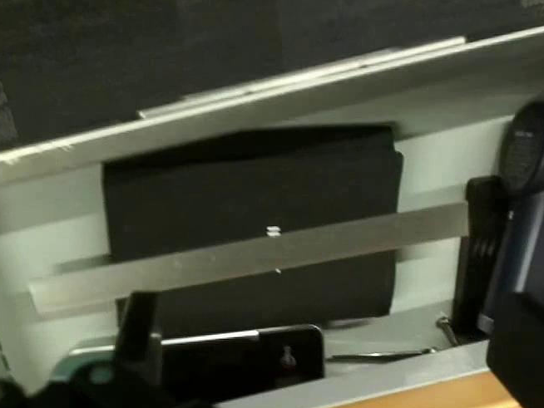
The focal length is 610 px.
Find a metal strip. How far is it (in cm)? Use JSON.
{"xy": [199, 269], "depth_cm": 46.8}
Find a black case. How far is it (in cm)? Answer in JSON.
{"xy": [257, 193], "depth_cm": 45.7}
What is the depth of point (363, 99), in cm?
39.9
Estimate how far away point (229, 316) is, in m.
0.502
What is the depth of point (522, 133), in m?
0.471
